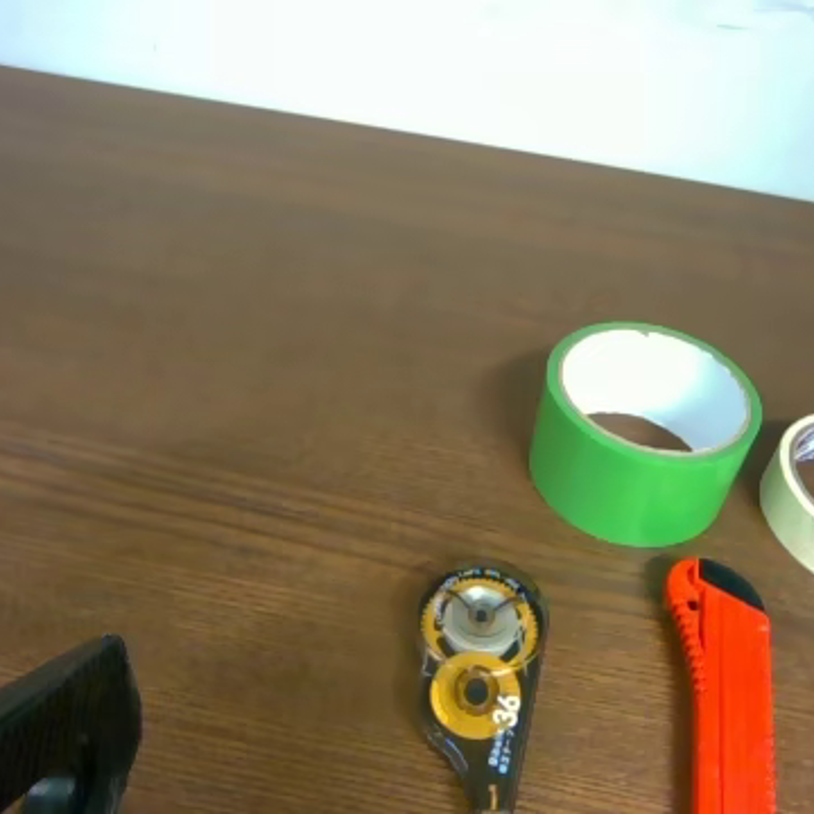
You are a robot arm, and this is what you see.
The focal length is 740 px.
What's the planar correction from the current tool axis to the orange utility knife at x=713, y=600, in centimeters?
Right 7.9cm / down 10.4cm
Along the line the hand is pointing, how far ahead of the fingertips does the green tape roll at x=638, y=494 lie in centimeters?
17.0cm
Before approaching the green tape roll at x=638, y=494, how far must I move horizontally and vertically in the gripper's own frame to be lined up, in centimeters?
Right 5.4cm / down 7.7cm
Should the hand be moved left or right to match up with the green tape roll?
Right
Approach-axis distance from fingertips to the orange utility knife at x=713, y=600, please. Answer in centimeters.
14.2cm
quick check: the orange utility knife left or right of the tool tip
Right
